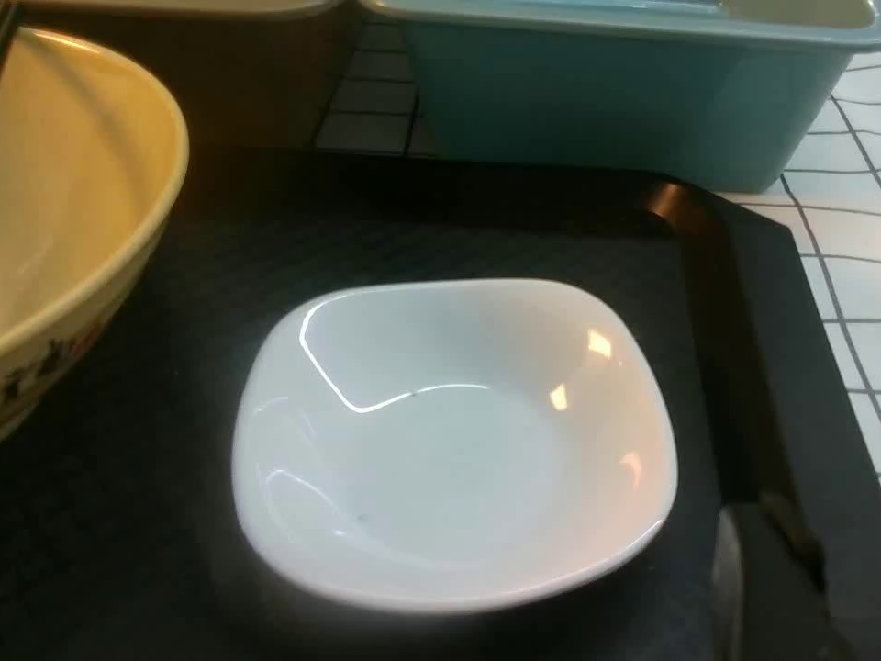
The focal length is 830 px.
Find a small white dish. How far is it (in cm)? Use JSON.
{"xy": [455, 464], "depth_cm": 24.8}
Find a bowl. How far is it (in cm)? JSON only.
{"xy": [80, 162], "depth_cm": 28.3}
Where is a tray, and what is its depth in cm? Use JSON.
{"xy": [96, 565], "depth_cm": 21.9}
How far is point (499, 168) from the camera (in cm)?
35.5
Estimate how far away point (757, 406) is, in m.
0.257
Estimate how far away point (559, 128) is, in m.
0.351
